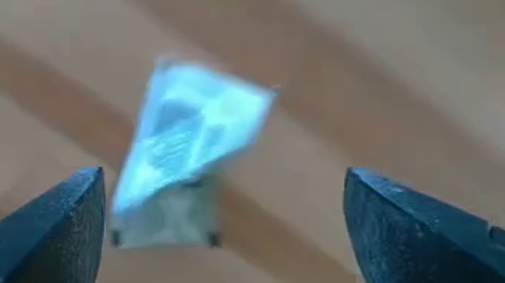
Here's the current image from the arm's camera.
The up/down move of the end effector in its own frame that lines it up with the packet seen at [204, 109] is 6 millimeters up.
For the fingers to line up with the packet seen at [204, 109], the hand should shift 5 millimeters left.
For the fingertips to be even with the packet seen at [204, 109], the arm must advance 32 millimeters.
